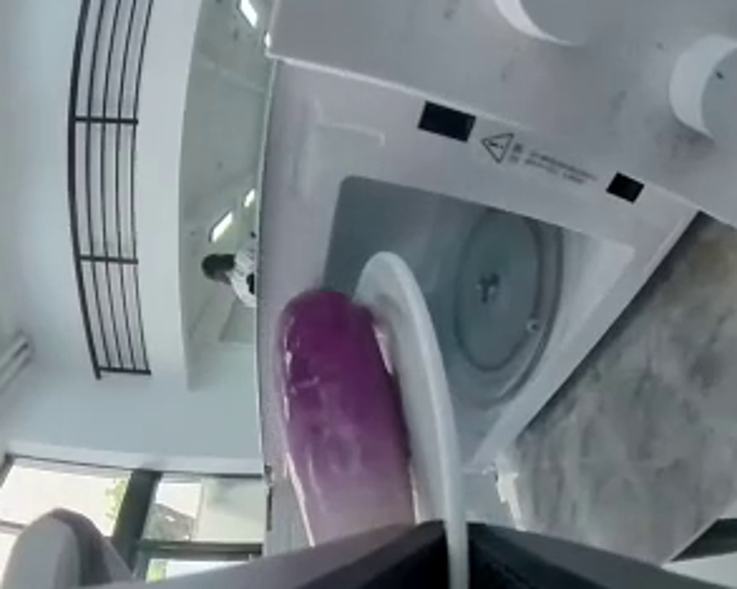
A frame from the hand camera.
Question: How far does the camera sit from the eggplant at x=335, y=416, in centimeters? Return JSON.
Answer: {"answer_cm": 12.4}

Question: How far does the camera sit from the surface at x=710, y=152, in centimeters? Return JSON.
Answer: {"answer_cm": 11.6}

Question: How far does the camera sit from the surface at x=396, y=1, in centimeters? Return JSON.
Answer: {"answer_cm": 9.2}

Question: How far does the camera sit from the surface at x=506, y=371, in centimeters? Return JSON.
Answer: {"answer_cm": 32.1}

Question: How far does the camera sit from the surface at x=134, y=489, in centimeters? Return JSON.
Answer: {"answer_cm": 370.6}

